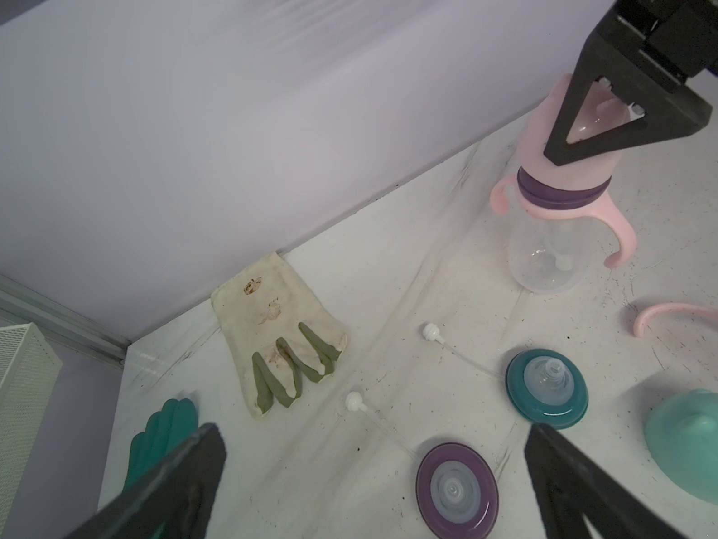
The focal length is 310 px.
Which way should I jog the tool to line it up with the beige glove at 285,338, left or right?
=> Left.
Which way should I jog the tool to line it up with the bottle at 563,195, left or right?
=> Right.
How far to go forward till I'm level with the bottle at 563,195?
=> 0.173 m.
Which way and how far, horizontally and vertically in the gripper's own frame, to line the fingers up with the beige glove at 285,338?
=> Left: 0.127 m, then down: 0.179 m.
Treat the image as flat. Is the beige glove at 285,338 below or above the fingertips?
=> Above.
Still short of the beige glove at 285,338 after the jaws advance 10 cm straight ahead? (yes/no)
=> Yes.
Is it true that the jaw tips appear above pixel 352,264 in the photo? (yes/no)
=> No.
